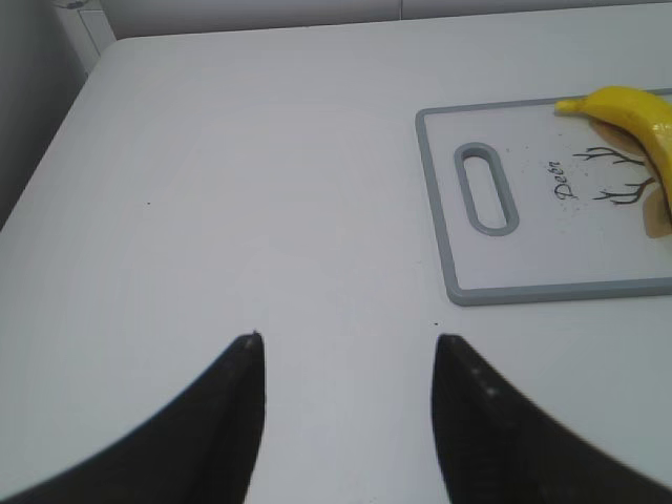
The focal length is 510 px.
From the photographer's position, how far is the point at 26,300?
421 mm

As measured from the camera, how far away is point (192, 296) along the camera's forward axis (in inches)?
16.07

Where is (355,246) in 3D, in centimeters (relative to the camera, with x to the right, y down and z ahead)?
(1.4, 0.8, 42.6)

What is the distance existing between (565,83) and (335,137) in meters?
0.246

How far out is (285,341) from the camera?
375 millimetres

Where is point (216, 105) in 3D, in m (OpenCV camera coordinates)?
(-0.134, -0.145, 0.570)

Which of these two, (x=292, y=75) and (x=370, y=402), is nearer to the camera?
(x=370, y=402)

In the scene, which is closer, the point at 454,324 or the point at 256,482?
the point at 256,482

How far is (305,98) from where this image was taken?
0.564 meters

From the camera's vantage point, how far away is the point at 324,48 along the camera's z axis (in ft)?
2.050

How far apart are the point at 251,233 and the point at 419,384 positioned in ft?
0.630

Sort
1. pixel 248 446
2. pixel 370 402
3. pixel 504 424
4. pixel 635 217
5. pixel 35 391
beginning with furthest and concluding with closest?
pixel 635 217 → pixel 35 391 → pixel 370 402 → pixel 248 446 → pixel 504 424

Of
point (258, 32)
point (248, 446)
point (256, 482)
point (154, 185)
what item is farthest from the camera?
point (258, 32)

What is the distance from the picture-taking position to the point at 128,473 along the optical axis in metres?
0.066

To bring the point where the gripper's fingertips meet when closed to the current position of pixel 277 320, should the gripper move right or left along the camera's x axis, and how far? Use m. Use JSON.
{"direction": "left", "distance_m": 0.048}

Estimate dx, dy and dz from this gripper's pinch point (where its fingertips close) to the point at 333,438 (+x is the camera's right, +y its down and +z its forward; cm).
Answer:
(-0.5, 9.5, 20.9)

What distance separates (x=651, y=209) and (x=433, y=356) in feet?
0.724

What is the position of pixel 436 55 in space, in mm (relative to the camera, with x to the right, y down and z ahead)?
(112, -209, 594)

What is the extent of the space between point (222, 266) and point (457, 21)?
43.1 cm

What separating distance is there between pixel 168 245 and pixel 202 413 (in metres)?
0.384

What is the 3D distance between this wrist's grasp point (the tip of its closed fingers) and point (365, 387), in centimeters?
23.9

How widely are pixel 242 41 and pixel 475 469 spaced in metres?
0.650

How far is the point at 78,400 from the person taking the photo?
360mm

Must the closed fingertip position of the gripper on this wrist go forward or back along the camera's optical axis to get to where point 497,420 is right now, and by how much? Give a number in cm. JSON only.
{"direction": "back", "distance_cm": 3.9}

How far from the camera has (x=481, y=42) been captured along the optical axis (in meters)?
0.602

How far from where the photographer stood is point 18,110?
0.587 meters
